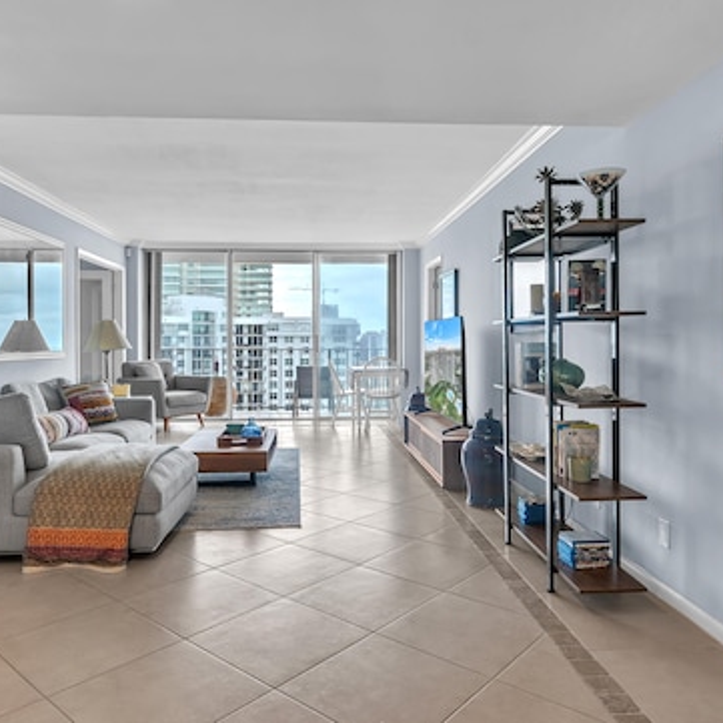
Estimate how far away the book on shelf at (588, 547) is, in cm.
291.0
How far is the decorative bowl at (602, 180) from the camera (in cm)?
280.0
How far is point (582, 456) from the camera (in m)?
2.92
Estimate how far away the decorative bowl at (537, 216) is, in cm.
314.8
